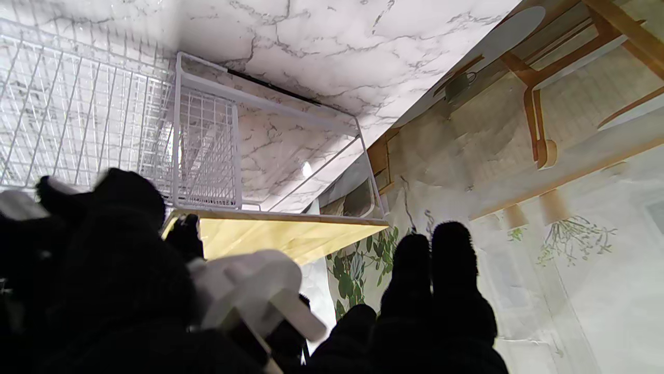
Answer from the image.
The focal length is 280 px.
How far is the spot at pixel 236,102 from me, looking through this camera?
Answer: About 328 millimeters from the camera.
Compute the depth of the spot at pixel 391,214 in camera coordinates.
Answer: Estimated at 752 millimeters.
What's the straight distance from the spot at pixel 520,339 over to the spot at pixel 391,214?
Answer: Approximately 379 millimeters.
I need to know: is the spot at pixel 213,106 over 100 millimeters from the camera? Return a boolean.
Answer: True
